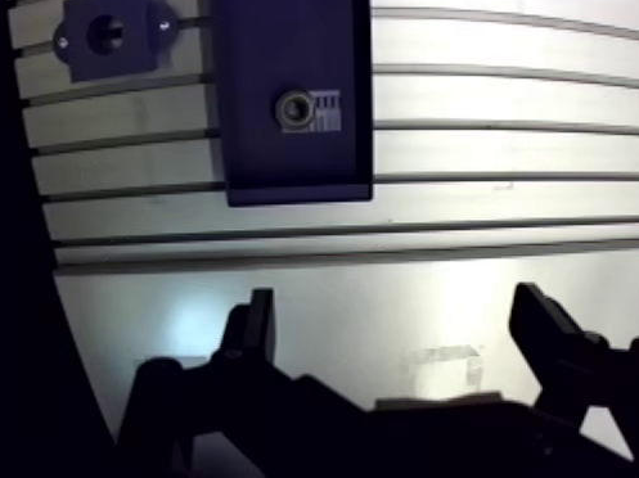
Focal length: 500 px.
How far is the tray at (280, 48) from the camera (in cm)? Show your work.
Physical size ≈ 12.7 cm
Opposite edges: (218, 101), (371, 98)
Apparent size = sqrt((371 - 218)^2 + (101 - 98)^2) = 153 px
Depth = focal length * physical size / apparent size = 500 * 12.7 / 153 = 41.5 cm
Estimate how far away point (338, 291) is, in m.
0.484
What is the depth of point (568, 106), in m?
0.411
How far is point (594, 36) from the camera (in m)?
0.380
